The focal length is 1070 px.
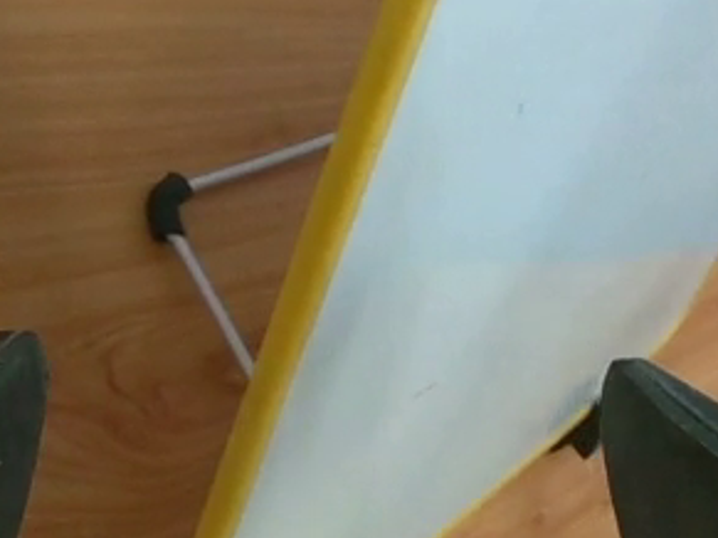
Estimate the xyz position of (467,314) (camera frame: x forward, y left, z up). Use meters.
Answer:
(0.246, -0.025, -0.010)

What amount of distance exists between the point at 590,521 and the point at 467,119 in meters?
0.336

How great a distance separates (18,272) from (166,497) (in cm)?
8.1

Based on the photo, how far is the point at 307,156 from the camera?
421 mm

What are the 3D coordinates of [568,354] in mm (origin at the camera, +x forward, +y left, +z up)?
(357, -69, -28)

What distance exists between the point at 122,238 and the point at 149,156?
35 millimetres

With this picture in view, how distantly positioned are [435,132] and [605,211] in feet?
0.409

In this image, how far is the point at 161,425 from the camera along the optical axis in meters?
0.332

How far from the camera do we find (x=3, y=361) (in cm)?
13.0

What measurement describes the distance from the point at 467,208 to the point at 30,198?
17.0cm

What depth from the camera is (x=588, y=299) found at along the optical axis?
33.4 centimetres

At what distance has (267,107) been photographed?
41.3 cm

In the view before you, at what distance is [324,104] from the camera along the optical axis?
17.27 inches

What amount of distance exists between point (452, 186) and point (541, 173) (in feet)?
0.135

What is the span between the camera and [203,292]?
1.175ft

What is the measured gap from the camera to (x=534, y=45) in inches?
7.35

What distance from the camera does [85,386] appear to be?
0.317 m

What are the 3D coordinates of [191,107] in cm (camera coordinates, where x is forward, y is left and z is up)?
(38.3, 6.1, 5.9)
